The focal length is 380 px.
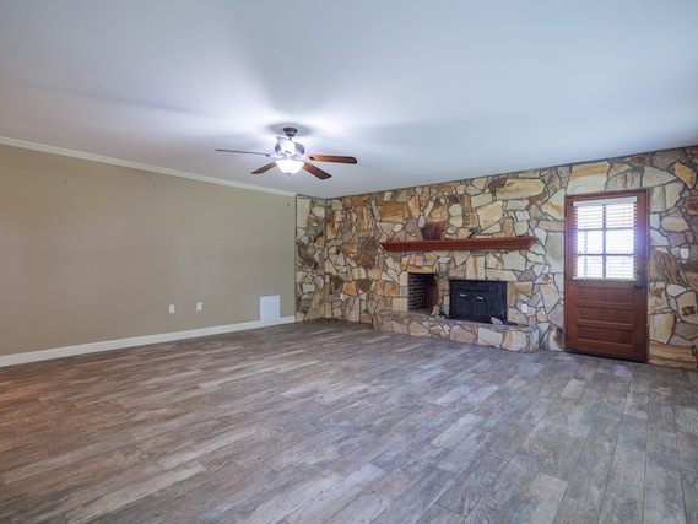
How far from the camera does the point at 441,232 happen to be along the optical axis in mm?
6053

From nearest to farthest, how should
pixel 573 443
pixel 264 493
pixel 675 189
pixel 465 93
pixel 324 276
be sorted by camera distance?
pixel 264 493, pixel 573 443, pixel 465 93, pixel 675 189, pixel 324 276

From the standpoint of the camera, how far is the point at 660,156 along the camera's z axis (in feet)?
13.8

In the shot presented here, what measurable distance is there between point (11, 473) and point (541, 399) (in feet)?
12.0

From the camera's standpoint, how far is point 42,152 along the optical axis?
4.50 m

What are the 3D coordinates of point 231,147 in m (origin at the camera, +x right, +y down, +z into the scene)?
(-1.34, -1.31, 4.36)

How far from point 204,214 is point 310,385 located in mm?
3572

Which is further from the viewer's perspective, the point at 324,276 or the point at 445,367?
the point at 324,276

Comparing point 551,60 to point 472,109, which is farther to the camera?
point 472,109

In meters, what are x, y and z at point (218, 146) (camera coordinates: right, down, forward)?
(-1.47, -1.30, 4.31)

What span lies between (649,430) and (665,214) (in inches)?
110

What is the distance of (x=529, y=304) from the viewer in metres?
5.14

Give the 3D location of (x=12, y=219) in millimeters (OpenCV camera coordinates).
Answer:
(-3748, -480, 4337)

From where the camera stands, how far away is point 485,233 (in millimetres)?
5549

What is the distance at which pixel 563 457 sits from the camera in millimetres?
2222

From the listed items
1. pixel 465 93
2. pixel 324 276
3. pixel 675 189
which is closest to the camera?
pixel 465 93

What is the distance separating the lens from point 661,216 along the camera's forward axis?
4186 mm

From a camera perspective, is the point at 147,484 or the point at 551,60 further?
the point at 551,60

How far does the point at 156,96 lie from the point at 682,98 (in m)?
4.14

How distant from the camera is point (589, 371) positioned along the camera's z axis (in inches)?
156

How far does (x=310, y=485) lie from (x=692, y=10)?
317 cm

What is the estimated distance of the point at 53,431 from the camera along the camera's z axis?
2.67 metres

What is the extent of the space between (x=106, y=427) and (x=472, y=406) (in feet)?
8.95
